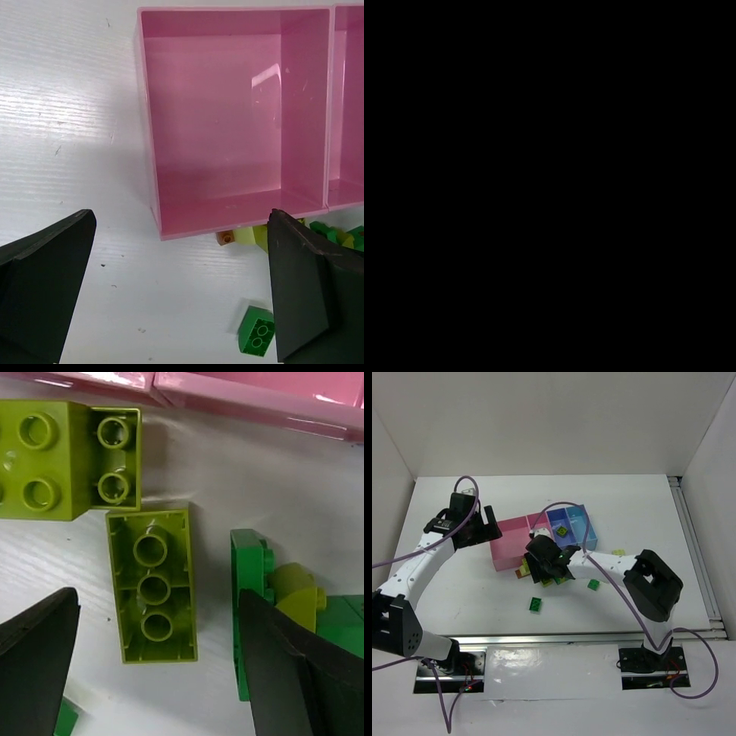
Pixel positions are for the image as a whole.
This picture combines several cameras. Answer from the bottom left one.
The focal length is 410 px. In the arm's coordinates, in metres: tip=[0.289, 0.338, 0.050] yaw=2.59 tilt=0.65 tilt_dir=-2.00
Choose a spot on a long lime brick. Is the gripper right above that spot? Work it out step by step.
Long lime brick: pixel (155, 585)
Spot straight below the gripper: (160, 587)
Error right in the picture ≈ -0.003 m
Error up in the picture ≈ -0.001 m
Picture right, in the arm's axes = (cos(yaw), sin(yaw)) = (cos(2.59), sin(2.59)) = (-0.852, 0.524)
Picture up, in the arm's axes = (-sin(yaw), cos(yaw)) = (-0.524, -0.852)
Move = error right × picture right + error up × picture up = -0.003 × (-0.852, 0.524) + (-0.001) × (-0.524, -0.852) = (0.003, -0.001) m
New position = tip + move = (0.289, 0.338) + (0.003, -0.001) = (0.292, 0.337) m
Distance to move = √(0.003² + (-0.001)²) = 0.003 m
Lined up (within 0.02 m)? 0.003 < 0.02, so yes
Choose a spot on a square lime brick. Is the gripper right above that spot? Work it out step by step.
Square lime brick: pixel (17, 460)
Spot straight below the gripper: (160, 587)
Error right in the picture ≈ -0.032 m
Error up in the picture ≈ 0.050 m
Picture right, in the arm's axes = (cos(yaw), sin(yaw)) = (cos(2.59), sin(2.59)) = (-0.852, 0.524)
Picture up, in the arm's axes = (-sin(yaw), cos(yaw)) = (-0.524, -0.852)
Move = error right × picture right + error up × picture up = -0.032 × (-0.852, 0.524) + 0.050 × (-0.524, -0.852) = (0.001, -0.059) m
New position = tip + move = (0.289, 0.338) + (0.001, -0.059) = (0.290, 0.279) m
Distance to move = √(0.001² + (-0.059)²) = 0.059 m
Lined up (within 0.02 m)? 0.059 ≥ 0.02, so no
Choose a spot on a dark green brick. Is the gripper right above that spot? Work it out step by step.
Dark green brick: pixel (250, 565)
Spot straight below the gripper: (160, 587)
Error right in the picture ≈ 0.033 m
Error up in the picture ≈ 0.012 m
Picture right, in the arm's axes = (cos(yaw), sin(yaw)) = (cos(2.59), sin(2.59)) = (-0.852, 0.524)
Picture up, in the arm's axes = (-sin(yaw), cos(yaw)) = (-0.524, -0.852)
Move = error right × picture right + error up × picture up = 0.033 × (-0.852, 0.524) + 0.012 × (-0.524, -0.852) = (-0.034, 0.007) m
New position = tip + move = (0.289, 0.338) + (-0.034, 0.007) = (0.255, 0.345) m
Distance to move = √((-0.034)² + 0.007²) = 0.035 m
Lined up (within 0.02 m)? 0.035 ≥ 0.02, so no
